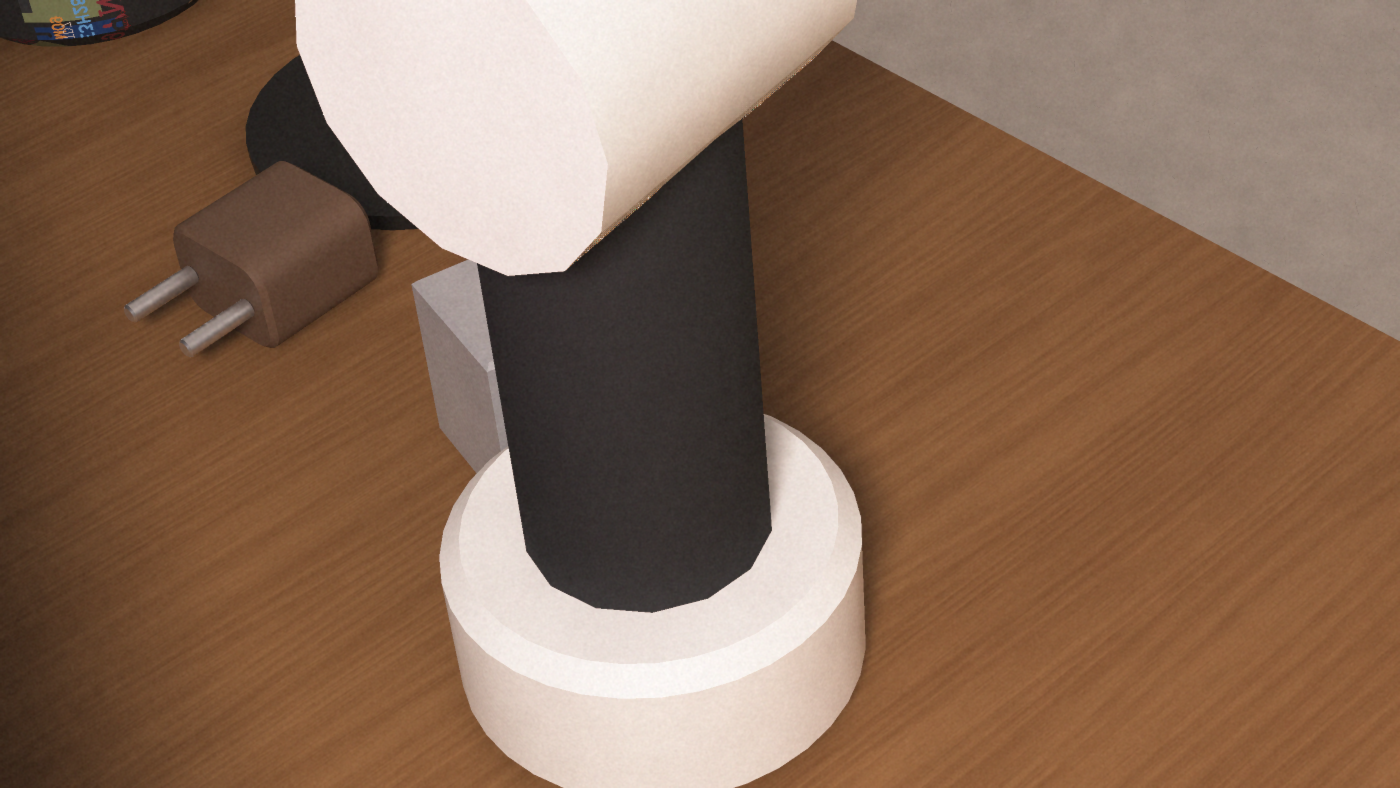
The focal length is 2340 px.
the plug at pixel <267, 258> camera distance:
49.5 cm.
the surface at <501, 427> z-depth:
44.7 cm.
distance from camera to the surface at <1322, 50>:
217.9 cm.
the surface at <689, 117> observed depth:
32.2 cm.
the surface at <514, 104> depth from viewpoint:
31.3 cm.
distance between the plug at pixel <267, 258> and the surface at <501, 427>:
8.0 cm.
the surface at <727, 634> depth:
39.0 cm.
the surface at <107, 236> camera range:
54.5 cm.
